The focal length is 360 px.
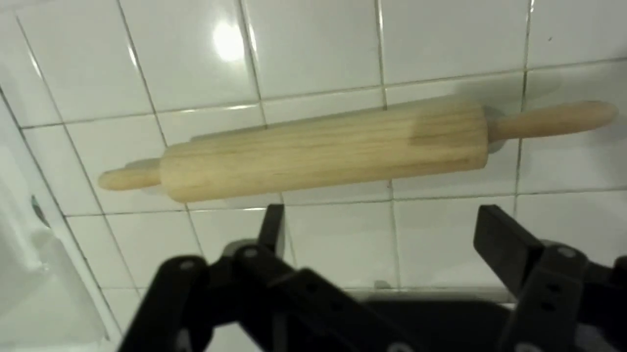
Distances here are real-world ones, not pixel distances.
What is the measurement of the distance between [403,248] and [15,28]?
1.436 ft

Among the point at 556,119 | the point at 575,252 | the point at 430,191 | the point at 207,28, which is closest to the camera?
the point at 575,252

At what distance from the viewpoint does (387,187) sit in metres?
0.349

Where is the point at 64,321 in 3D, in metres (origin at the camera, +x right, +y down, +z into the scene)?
(-0.356, 0.206, 0.512)

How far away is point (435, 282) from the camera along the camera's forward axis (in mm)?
386

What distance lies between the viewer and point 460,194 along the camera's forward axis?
0.340 metres

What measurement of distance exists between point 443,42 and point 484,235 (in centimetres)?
19.3

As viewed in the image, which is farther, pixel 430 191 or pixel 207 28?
pixel 430 191

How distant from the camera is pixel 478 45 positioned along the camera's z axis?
0.937 feet

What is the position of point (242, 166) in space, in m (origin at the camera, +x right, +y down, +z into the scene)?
(-0.061, -0.009, 0.302)

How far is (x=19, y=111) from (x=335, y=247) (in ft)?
1.208

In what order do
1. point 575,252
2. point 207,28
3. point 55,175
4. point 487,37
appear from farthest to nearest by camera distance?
point 55,175, point 207,28, point 487,37, point 575,252

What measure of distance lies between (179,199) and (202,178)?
3.9 centimetres

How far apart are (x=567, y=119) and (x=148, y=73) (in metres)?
0.355

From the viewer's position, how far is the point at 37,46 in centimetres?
34.9

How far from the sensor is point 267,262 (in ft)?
0.364

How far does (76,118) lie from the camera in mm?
375

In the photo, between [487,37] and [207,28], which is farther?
[207,28]

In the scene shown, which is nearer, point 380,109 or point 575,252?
point 575,252

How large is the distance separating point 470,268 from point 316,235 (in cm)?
16.2

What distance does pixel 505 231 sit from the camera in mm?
136

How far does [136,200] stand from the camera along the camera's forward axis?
407 mm

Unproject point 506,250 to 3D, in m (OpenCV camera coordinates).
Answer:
(0.072, 0.028, 0.136)
